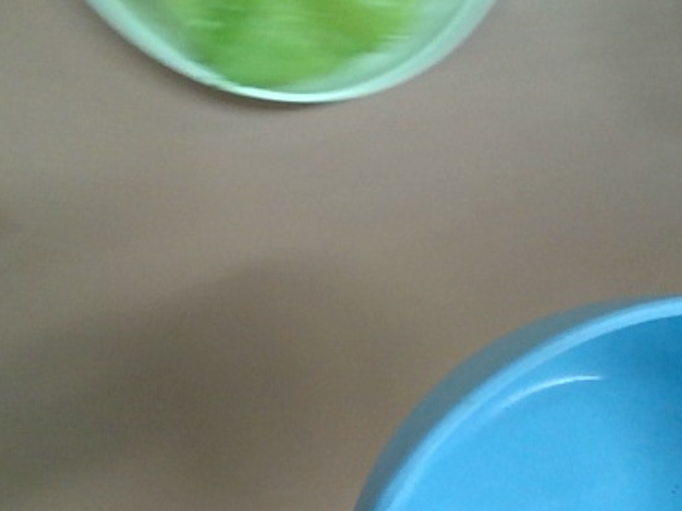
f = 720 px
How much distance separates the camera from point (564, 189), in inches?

15in

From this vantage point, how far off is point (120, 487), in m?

0.35m

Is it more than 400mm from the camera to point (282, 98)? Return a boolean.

False

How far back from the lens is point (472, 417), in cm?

16cm

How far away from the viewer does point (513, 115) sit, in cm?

36cm

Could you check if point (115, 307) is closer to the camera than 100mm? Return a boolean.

False

